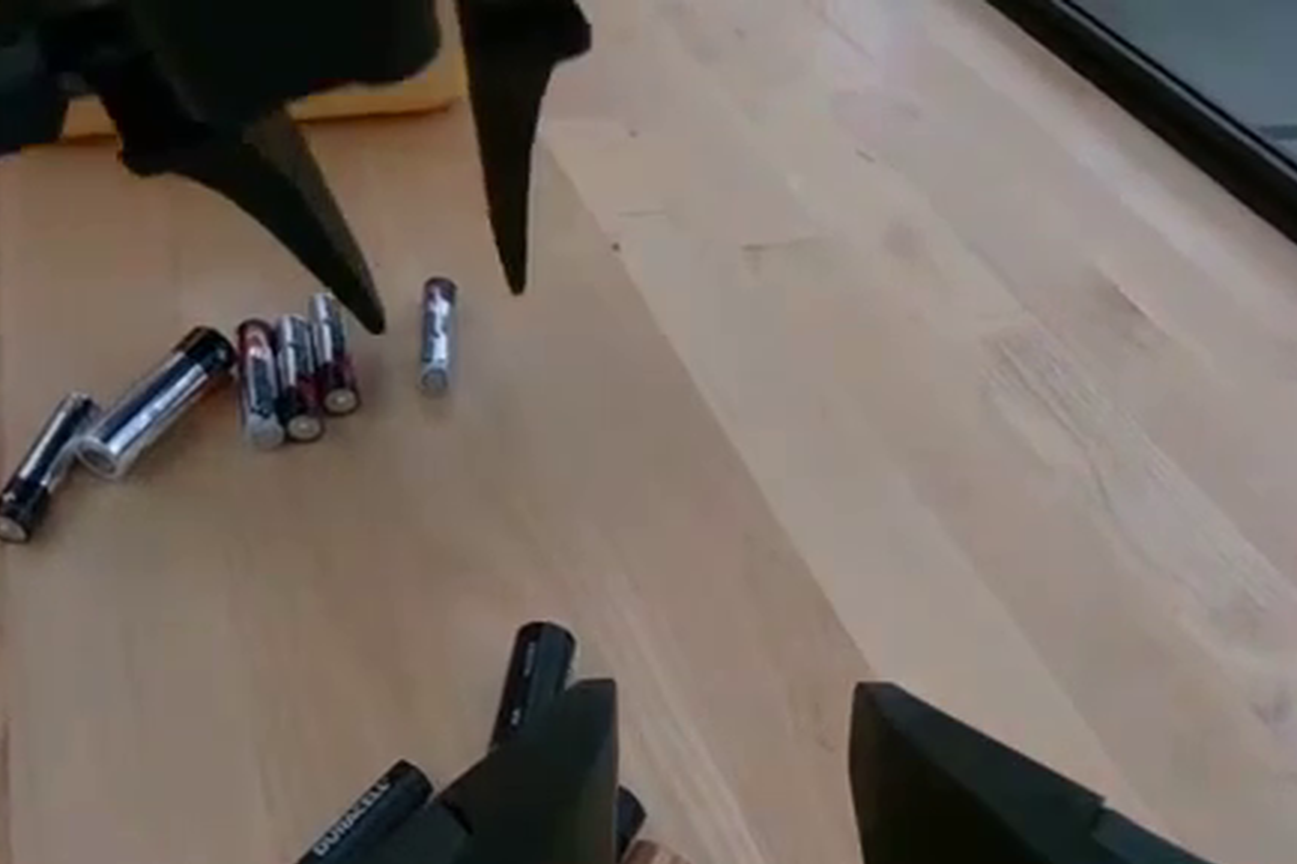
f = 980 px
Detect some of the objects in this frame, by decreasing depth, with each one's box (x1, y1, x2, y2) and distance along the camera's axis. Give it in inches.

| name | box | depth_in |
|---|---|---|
| silver and black battery | [418, 278, 457, 395] | 11.6 |
| silver and black battery | [236, 320, 287, 451] | 10.2 |
| silver and black battery | [75, 326, 236, 478] | 9.8 |
| black and copper battery | [490, 622, 577, 747] | 8.5 |

